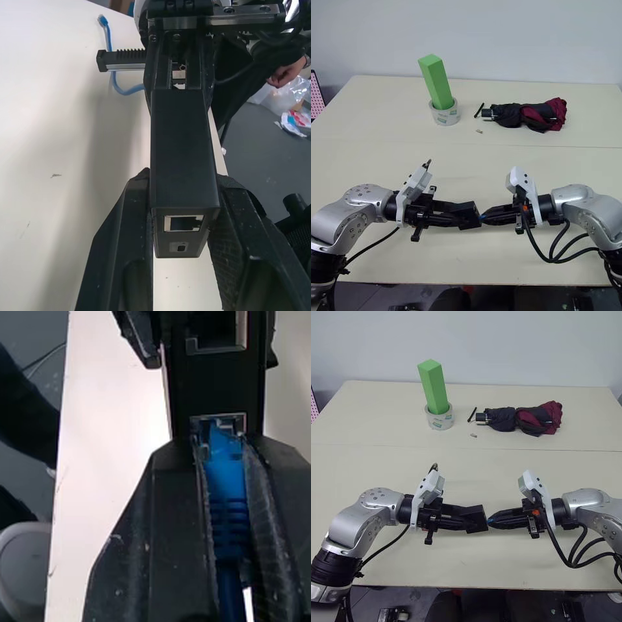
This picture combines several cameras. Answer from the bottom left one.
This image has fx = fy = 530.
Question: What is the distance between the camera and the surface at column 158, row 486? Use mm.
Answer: 75

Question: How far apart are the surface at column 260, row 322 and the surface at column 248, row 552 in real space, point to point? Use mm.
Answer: 40

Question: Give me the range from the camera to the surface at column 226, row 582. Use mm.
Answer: 78

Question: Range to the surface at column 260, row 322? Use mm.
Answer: 92

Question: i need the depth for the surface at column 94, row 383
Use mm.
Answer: 301

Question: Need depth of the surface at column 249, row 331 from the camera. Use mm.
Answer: 93

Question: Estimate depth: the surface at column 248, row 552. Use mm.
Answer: 79

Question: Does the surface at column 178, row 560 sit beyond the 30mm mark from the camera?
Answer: Yep.

